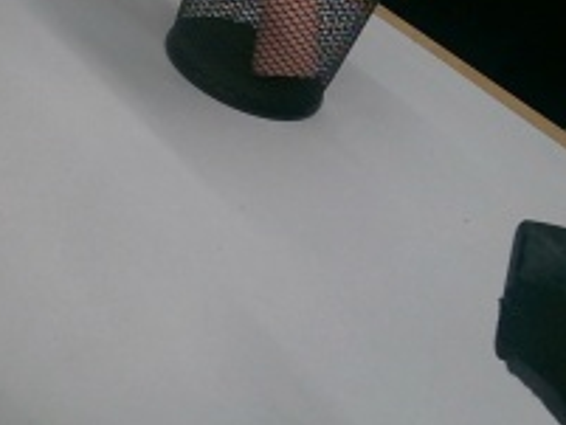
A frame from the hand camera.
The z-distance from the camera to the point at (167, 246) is 192 mm.
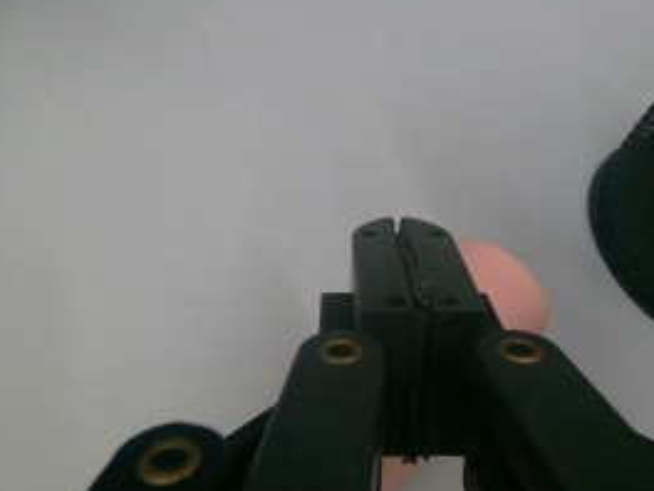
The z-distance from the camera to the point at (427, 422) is 76 mm.
